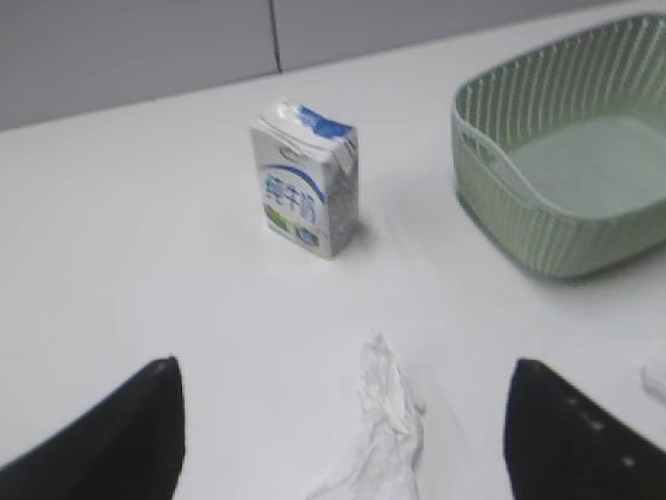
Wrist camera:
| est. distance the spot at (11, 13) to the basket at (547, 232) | 16.7 in. |
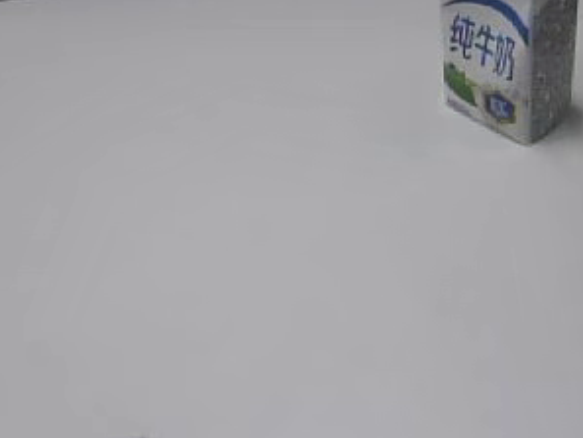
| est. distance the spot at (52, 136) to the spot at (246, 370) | 8.4 in. |
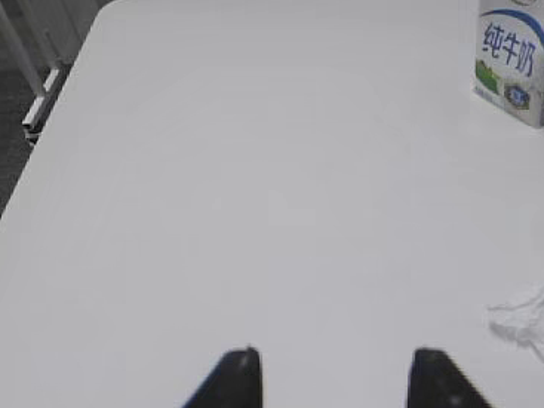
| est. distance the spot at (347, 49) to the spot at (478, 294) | 10.2 in. |
